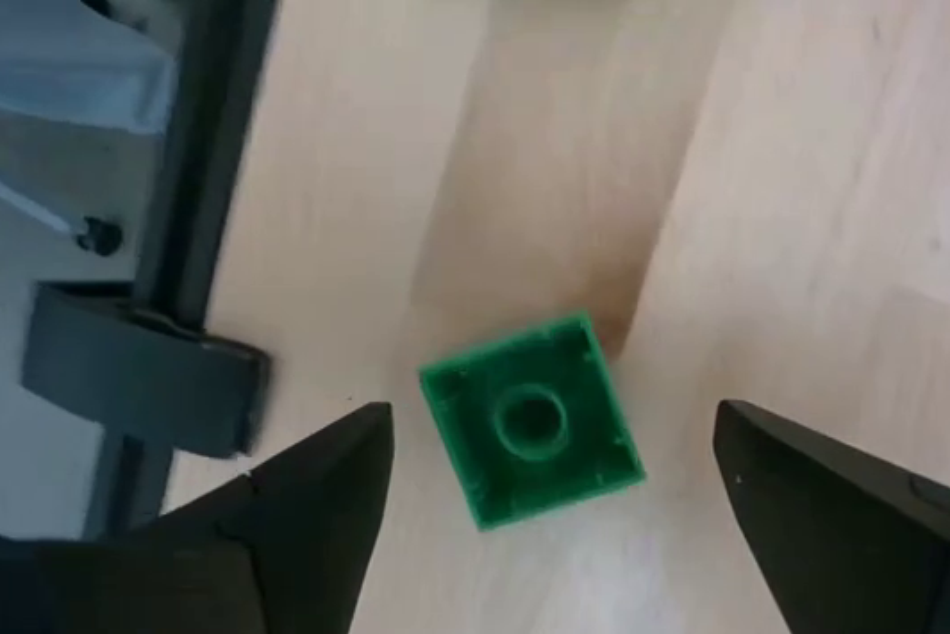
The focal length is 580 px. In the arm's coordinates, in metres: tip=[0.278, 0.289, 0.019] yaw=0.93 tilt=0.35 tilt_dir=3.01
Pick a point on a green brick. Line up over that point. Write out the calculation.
Green brick: pixel (520, 395)
Spot straight below the gripper: (553, 419)
Gap right in the image ≈ -0.006 m
Gap up in the image ≈ 0.005 m
Image right, in the arm's axes = (cos(yaw), sin(yaw)) = (cos(0.93), sin(0.93)) = (0.598, 0.802)
Image up, in the arm's axes = (-sin(yaw), cos(yaw)) = (-0.802, 0.598)
Move = gap right × image right + gap up × image up = -0.006 × (0.598, 0.802) + 0.005 × (-0.802, 0.598) = (-0.008, -0.002) m
Goal = tip + move = (0.278, 0.289) + (-0.008, -0.002) = (0.270, 0.287) m
Length of the move = √((-0.008)² + (-0.002)²) = 0.008 m
Lined up already (within 0.02 m)? 0.008 < 0.02, so yes
